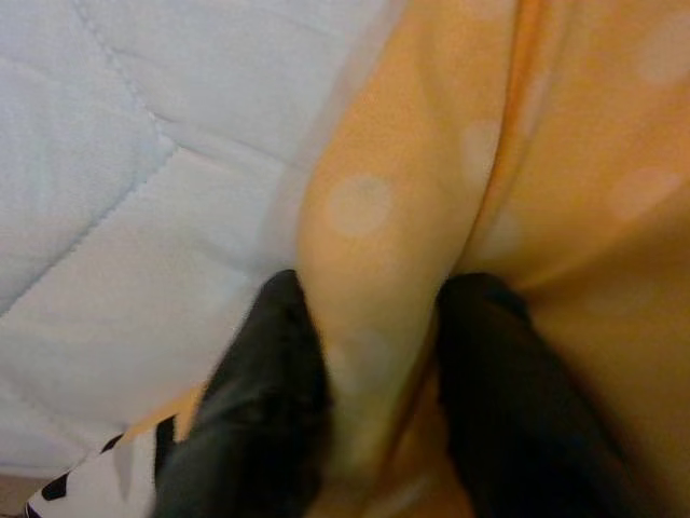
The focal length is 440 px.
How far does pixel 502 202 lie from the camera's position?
0.276 ft

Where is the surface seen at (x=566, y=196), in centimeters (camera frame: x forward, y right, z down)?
(8.2, 4.2, -1.1)

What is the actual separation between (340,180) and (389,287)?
21 mm

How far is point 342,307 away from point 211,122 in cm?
4.3

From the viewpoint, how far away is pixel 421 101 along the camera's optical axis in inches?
2.99

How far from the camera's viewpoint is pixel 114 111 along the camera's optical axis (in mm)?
86

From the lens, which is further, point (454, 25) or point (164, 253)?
point (164, 253)

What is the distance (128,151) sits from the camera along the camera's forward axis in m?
0.09

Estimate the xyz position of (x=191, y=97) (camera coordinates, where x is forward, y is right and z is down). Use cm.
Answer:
(8.1, -2.8, -2.9)

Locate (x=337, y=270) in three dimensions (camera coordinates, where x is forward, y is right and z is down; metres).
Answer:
(0.076, -0.001, 0.002)

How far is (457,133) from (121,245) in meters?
0.07

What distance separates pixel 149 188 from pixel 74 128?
17 millimetres

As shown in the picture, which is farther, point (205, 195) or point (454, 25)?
point (205, 195)

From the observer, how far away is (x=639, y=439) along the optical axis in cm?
7.0

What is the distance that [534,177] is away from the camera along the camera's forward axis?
0.08 meters

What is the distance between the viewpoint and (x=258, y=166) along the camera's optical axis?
8.5cm

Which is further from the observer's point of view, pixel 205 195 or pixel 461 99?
pixel 205 195

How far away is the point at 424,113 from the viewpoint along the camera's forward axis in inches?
2.99

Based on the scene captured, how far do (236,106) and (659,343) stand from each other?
0.276ft

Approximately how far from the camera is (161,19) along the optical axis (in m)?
0.08
